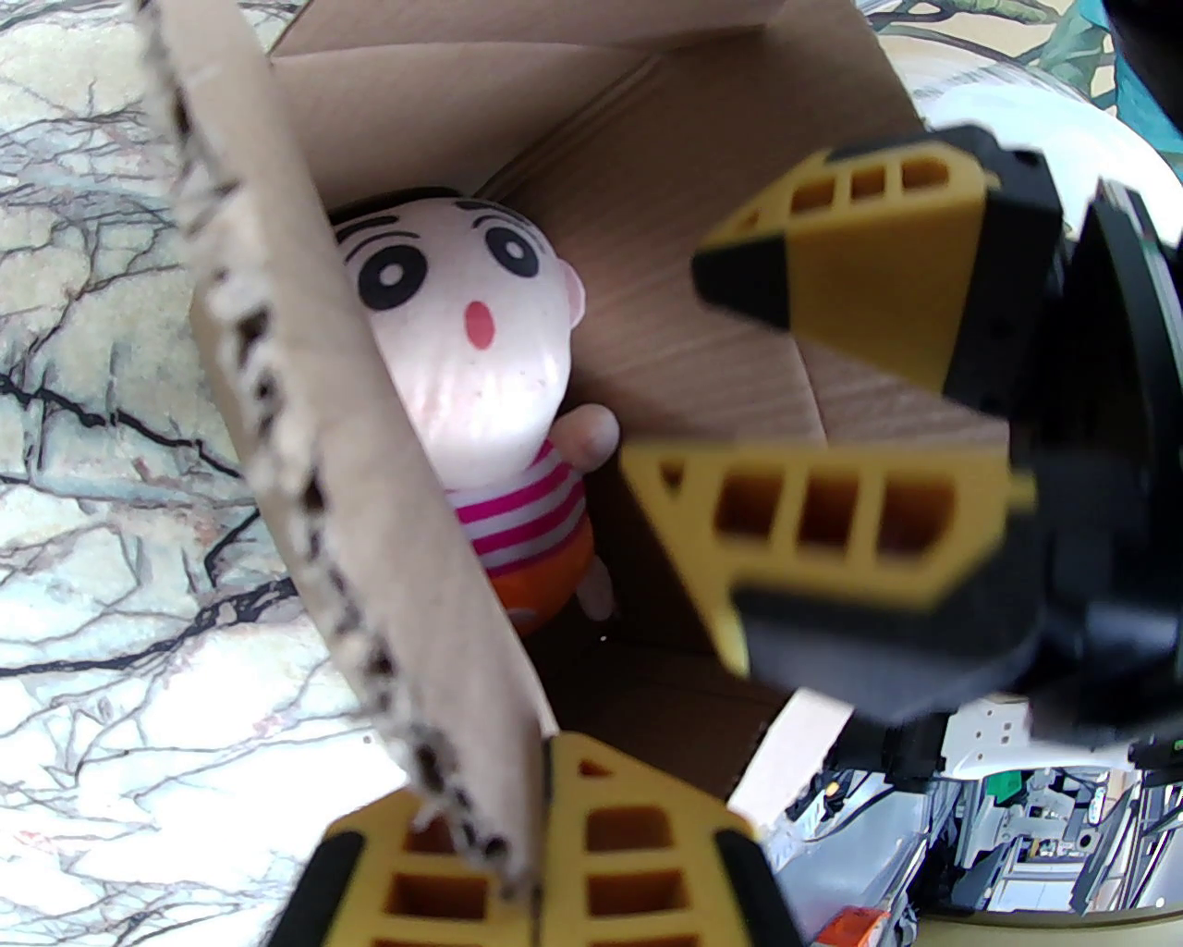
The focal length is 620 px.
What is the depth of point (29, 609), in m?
0.17
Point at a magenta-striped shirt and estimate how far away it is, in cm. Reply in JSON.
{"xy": [519, 521], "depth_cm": 20.7}
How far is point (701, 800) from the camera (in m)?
0.07
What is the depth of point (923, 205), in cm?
8.4
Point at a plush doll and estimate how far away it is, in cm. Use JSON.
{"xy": [474, 307], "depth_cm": 17.5}
